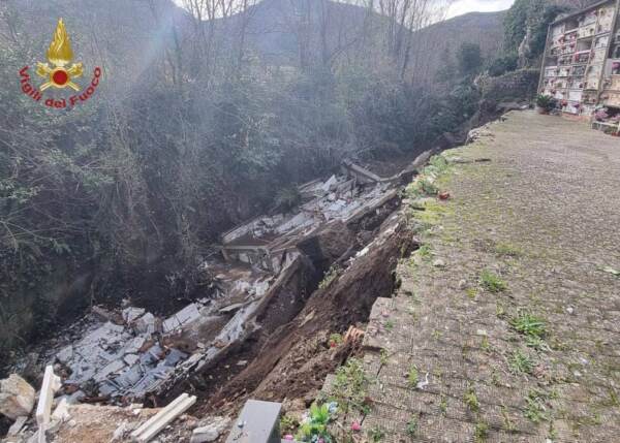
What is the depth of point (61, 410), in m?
2.668
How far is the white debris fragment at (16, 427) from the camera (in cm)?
307.6
